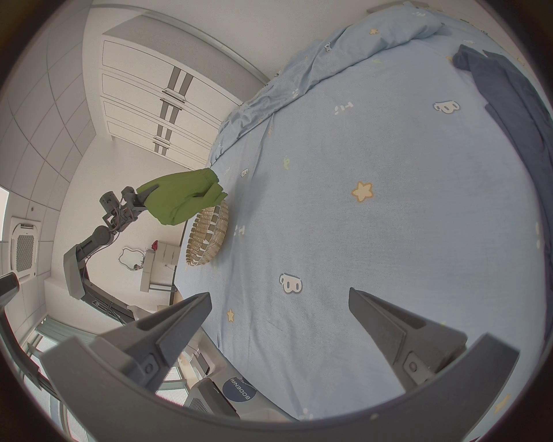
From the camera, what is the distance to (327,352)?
0.17m

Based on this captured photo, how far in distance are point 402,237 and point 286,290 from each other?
0.21 m

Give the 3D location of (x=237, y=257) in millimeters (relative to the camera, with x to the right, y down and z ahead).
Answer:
(-106, 99, 404)

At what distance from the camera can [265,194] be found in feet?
1.31

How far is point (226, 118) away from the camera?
1057 millimetres

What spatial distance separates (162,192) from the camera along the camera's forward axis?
35.2 centimetres

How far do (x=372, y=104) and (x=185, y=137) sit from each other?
1923 millimetres

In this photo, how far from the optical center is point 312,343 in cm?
19.1

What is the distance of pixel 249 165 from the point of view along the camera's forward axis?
542 millimetres

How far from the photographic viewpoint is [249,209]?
1.434 feet

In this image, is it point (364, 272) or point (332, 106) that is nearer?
point (364, 272)

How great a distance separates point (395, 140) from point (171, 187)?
1.692ft

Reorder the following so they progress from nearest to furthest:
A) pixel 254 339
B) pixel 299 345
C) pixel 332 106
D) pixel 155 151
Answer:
1. pixel 299 345
2. pixel 254 339
3. pixel 332 106
4. pixel 155 151

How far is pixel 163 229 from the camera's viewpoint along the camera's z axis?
2601 millimetres

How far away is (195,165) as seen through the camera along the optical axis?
6.702ft

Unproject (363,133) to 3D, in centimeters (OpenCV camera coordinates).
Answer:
(16.9, -17.1, 23.5)

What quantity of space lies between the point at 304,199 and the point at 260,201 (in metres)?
0.15

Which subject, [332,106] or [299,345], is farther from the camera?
[332,106]

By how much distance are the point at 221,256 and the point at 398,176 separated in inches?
20.17

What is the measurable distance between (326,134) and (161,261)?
11.452 feet

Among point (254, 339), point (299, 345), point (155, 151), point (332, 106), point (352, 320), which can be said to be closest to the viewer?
point (352, 320)

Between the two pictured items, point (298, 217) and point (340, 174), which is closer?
point (340, 174)

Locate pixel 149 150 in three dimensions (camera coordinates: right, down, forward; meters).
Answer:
(-1.894, -1.068, 1.683)
